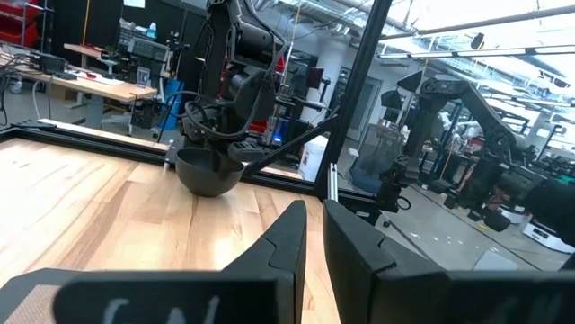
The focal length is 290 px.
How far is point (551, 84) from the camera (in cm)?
419.4
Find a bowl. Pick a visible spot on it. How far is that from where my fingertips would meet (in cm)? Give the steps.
Where the fingertips would meet: at (316, 215), depth ≈ 11.0 cm
Bowl: at (208, 184), depth ≈ 59.2 cm
Forward = object depth - fingertip depth = 59.2 - 11.0 = 48.2 cm
Right of the fingertips ≈ -17.5 cm
Down from the fingertips ≈ 2.0 cm
Total distance = √(forward² + right² + down²) = √(48.2² + (-17.5)² + 2.0²) = 51.3 cm
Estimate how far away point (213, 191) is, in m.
0.608
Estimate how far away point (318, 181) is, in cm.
83.7
